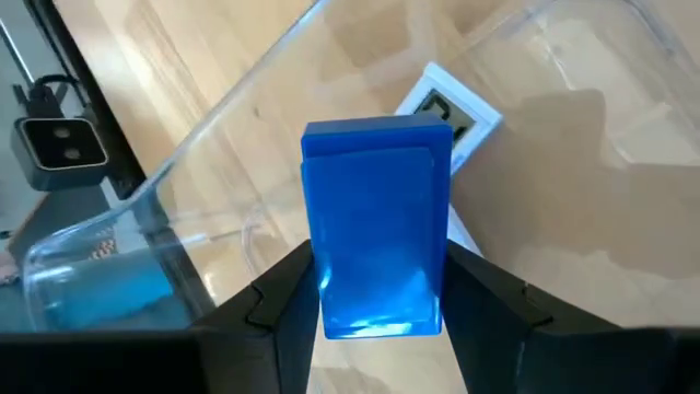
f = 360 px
Question: Range to point x=168, y=311?
Answer: Close to 27.1 cm.

Question: How much distance separates the camera from point x=478, y=107?
Answer: Roughly 13.1 cm.

Question: How much distance separates the camera from point x=584, y=20?
Answer: About 13.0 cm.

Question: the depth at point x=251, y=79?
Answer: It's 21.0 cm away.

